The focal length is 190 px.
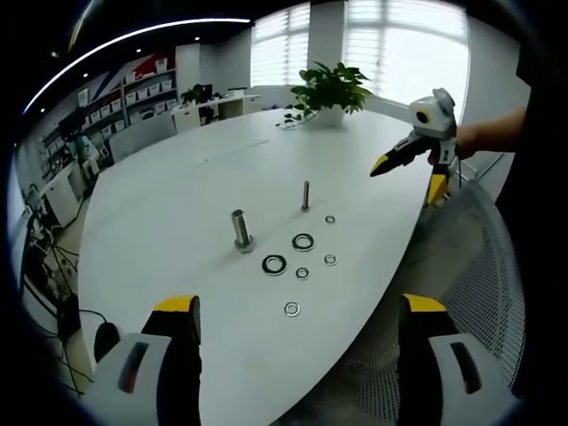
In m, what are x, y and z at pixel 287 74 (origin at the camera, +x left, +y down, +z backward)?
(0.134, -2.627, -2.744)

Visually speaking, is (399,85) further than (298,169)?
Yes

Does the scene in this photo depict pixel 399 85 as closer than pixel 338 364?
No

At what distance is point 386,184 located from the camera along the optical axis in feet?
1.516

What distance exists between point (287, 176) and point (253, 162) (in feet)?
0.428

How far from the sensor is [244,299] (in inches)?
8.71

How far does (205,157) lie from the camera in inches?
22.29

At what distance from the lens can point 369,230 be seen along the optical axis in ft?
1.069

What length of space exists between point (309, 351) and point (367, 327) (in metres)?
0.079

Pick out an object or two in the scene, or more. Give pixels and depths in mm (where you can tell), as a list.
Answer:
- potted plant [330, 89]: 753 mm
- white table [178, 204]: 368 mm
- large bolt [242, 230]: 260 mm
- small bolt [305, 195]: 343 mm
- grey mesh chair [479, 293]

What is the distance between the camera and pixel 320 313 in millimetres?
211

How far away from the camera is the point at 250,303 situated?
218 millimetres

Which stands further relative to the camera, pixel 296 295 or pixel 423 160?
pixel 423 160

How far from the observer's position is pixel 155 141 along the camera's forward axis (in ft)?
2.825

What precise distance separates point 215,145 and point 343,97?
2.113 ft

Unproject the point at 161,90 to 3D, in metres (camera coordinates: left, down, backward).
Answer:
(3.307, -3.179, -2.988)

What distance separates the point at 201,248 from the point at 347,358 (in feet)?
0.876

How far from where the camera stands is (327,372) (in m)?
0.153
